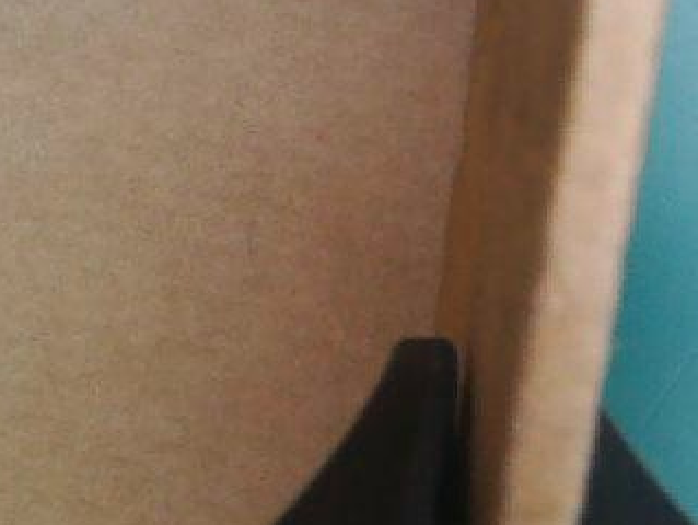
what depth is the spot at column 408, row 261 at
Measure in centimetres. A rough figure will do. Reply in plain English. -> Looking through the camera, the spot at column 408, row 261 is about 17 centimetres away.
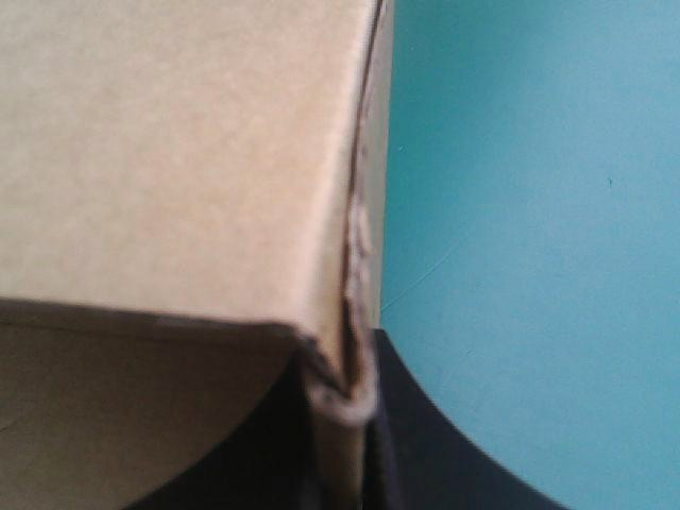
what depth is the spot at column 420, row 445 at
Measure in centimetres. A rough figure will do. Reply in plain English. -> Looking through the camera, the spot at column 420, row 445 is about 7 centimetres away.
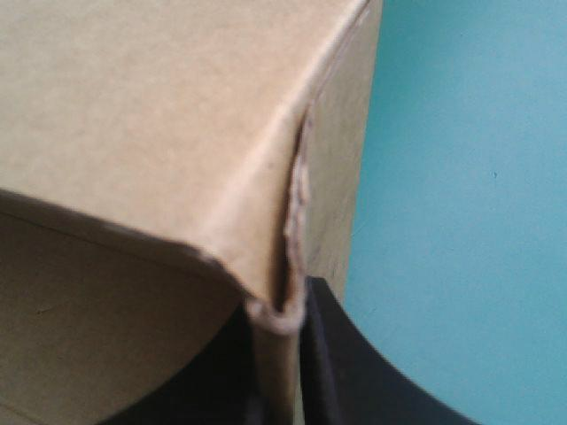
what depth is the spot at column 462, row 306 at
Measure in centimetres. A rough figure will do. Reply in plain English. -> Looking through the camera, the spot at column 462, row 306 is about 24 centimetres away.
